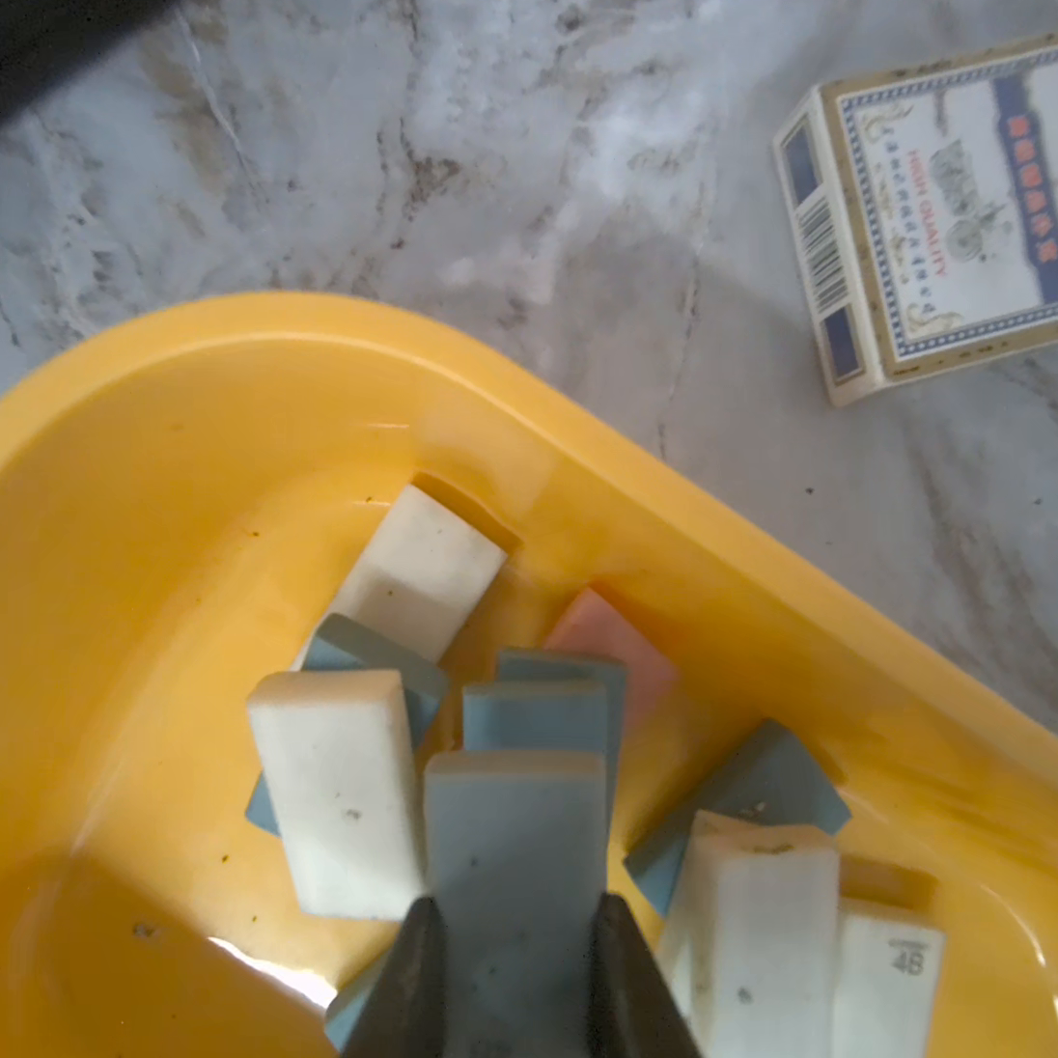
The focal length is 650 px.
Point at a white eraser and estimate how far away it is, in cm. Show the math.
Pixel: (330, 727)
Endpoints: (320, 672), (363, 918)
Size in the image = sqrt((363 - 320)^2 + (918 - 672)^2) = 250 px
Real size ≈ 4.4 cm
Depth = focal length * real size / size in the image = 650 * 4.4 / 250 = 11.4 cm
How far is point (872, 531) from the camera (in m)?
0.15
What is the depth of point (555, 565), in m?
0.13
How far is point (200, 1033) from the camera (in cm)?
13.4
